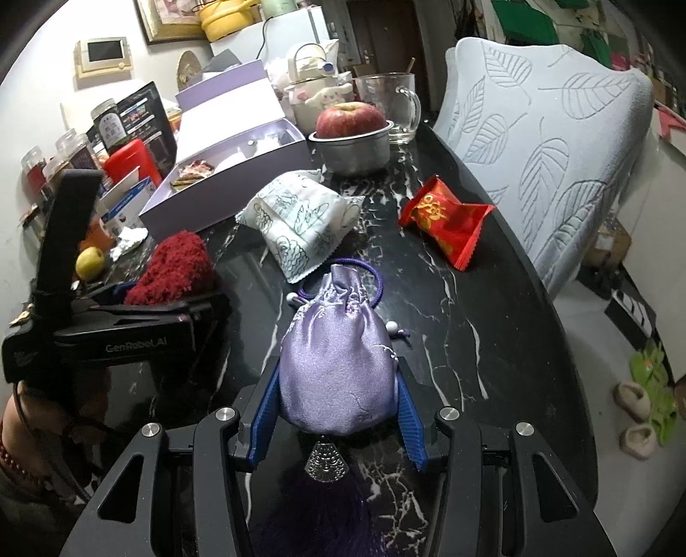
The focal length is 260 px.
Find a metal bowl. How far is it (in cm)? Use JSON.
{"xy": [353, 155], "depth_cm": 25.0}
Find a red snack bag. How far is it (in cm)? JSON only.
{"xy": [453, 223], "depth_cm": 16.5}
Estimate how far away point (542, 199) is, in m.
0.246
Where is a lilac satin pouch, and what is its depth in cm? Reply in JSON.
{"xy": [337, 368], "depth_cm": 9.7}
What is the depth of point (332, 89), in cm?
36.6
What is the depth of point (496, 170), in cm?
33.0
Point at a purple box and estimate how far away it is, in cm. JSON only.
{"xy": [234, 126], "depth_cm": 40.3}
